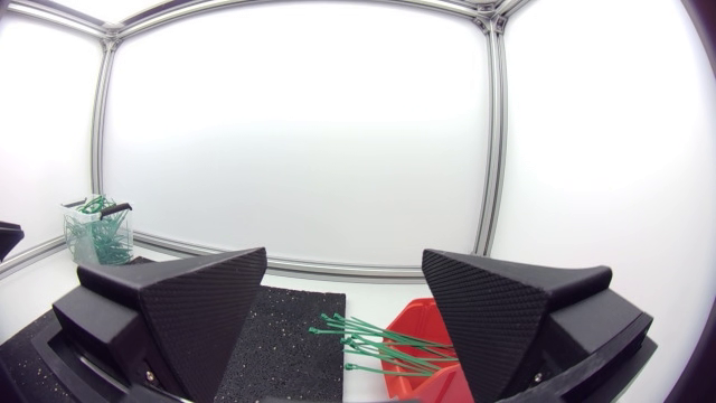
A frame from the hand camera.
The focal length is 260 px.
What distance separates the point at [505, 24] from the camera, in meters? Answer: 0.492 meters
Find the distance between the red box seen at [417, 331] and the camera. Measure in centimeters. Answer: 33.4 centimeters
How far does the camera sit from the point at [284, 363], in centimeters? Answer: 31.1 centimeters
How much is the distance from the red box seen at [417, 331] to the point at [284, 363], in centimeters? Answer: 20.8 centimeters
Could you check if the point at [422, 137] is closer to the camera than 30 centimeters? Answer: No
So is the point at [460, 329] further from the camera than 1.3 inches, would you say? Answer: Yes
